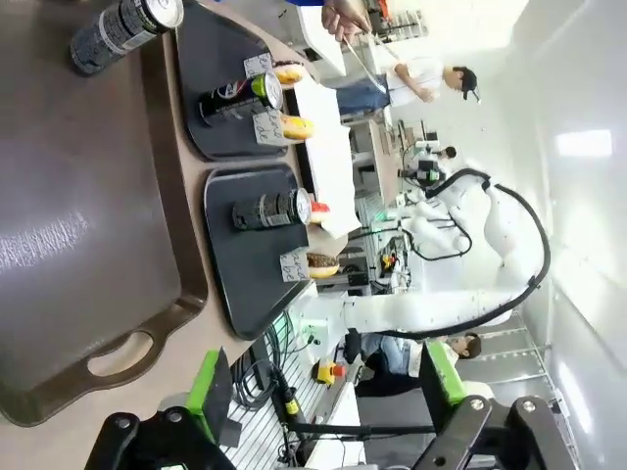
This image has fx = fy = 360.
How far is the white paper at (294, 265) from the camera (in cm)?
69.7
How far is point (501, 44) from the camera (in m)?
3.933
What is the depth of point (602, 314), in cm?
273.8
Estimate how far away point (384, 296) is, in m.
1.046
